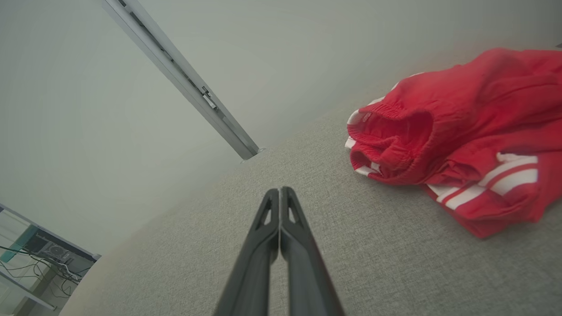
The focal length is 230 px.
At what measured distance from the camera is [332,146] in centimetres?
33.1

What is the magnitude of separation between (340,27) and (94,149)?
0.879 metres

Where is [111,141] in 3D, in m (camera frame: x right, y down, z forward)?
(-0.577, -0.056, 0.756)

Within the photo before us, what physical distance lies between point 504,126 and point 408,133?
6.0 centimetres

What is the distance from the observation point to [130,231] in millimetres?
997

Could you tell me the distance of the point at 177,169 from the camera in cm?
82.7

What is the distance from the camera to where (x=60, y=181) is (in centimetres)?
83.4

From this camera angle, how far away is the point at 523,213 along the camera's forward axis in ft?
0.409

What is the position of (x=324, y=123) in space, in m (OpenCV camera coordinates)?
(0.077, -0.061, 0.409)

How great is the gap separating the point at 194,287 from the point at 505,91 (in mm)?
356

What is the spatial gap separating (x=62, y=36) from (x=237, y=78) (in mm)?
474

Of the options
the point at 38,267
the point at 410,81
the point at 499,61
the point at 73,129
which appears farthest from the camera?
the point at 38,267

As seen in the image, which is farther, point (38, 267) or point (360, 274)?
point (38, 267)

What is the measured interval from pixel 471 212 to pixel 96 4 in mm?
830

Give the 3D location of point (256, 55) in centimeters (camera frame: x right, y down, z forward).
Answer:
(-6.8, -28.4, 64.6)

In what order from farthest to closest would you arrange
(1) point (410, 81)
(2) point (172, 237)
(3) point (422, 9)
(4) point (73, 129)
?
(4) point (73, 129)
(3) point (422, 9)
(2) point (172, 237)
(1) point (410, 81)

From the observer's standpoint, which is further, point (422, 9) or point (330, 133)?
point (422, 9)

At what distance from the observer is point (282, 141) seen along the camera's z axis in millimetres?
461

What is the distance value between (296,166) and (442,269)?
0.221m

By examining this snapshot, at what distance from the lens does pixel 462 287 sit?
14.0 cm

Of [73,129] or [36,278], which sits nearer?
[73,129]

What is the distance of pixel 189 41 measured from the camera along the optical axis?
62.2cm

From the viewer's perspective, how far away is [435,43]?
2.081 feet
